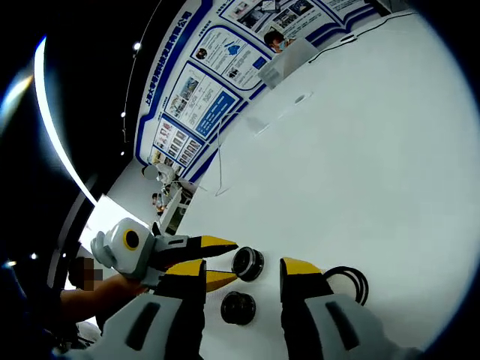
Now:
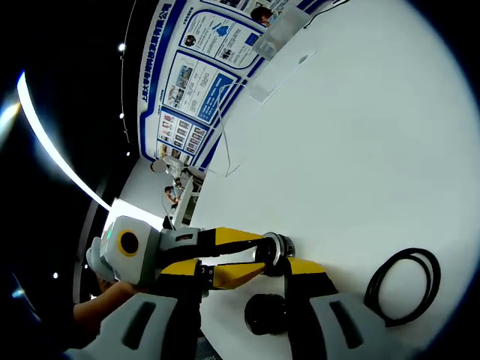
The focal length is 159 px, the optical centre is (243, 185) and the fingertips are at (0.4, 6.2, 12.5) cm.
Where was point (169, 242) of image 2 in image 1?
[162, 245]
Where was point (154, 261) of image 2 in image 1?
[148, 258]
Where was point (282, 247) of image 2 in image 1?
[254, 258]
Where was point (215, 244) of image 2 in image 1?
[200, 247]
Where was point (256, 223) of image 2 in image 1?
[234, 234]
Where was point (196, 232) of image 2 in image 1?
[186, 239]
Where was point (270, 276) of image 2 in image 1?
[244, 280]
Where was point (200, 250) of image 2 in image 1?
[188, 253]
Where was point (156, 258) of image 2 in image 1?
[150, 256]
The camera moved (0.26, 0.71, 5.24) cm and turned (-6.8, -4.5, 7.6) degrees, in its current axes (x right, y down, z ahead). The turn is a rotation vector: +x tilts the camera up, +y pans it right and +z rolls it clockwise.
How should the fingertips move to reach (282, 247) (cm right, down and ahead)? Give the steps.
Match in image 1: (254, 258)
Lens distortion: too large to triangulate
Depth by eye ≈ 12.3 cm
Right of the camera ≈ 3.3 cm
Down from the camera ≈ 5.2 cm
From the fingertips = (right, down, depth) − fingertips = (3.3, 5.2, 12.3) − (0.4, 6.2, 12.5) = (2.9, -1.0, -0.2) cm
Would closing now pinch that exact spot? maybe
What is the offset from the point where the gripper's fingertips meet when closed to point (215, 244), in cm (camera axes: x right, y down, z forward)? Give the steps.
Match in image 1: (200, 247)
Lens distortion: too large to triangulate
Depth by eye ≈ 14.4 cm
Right of the camera ≈ -2.7 cm
Down from the camera ≈ 5.7 cm
From the fingertips = (right, down, depth) − fingertips = (-2.7, 5.7, 14.4) − (0.4, 6.2, 12.5) = (-3.1, -0.5, 1.9) cm
Would closing now pinch that exact spot? no
